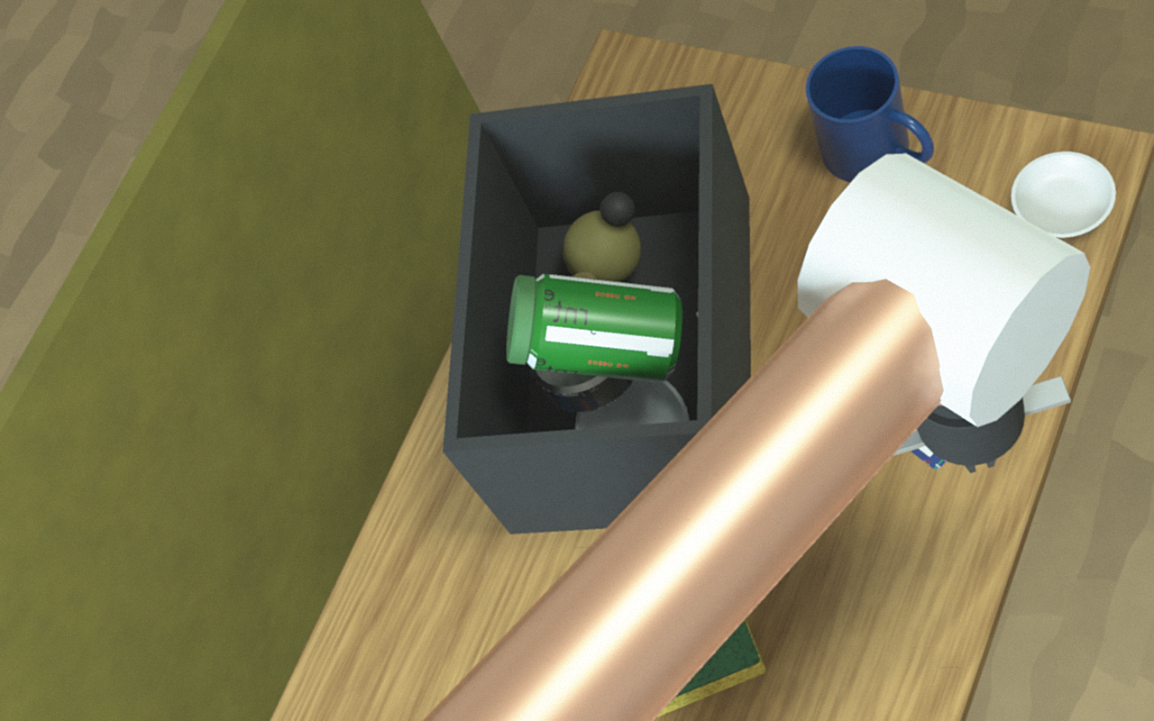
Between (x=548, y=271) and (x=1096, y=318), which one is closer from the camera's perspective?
(x=1096, y=318)

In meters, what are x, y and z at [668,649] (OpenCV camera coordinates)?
(0.044, 0.138, 0.810)

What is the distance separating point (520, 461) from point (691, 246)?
0.307m

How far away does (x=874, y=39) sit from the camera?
258.5 cm

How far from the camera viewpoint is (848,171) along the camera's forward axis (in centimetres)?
143.9

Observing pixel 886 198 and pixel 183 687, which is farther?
pixel 183 687

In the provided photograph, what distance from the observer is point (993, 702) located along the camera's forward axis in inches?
82.43

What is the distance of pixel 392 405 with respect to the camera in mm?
1872

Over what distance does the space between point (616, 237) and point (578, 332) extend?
0.189 meters

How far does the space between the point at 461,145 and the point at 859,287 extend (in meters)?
1.035

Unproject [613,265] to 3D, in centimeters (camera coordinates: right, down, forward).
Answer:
(3.1, -8.0, 141.8)

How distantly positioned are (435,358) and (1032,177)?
772 mm

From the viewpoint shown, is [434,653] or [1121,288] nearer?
[434,653]

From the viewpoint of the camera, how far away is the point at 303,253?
5.379ft

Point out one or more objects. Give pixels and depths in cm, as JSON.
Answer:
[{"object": "mug", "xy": [856, 95], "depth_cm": 146.1}, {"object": "ball", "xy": [601, 249], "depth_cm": 141.3}]

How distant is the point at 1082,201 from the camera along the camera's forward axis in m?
1.384

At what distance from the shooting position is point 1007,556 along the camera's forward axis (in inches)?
50.09

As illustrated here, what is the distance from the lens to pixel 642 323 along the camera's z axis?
1.255 meters
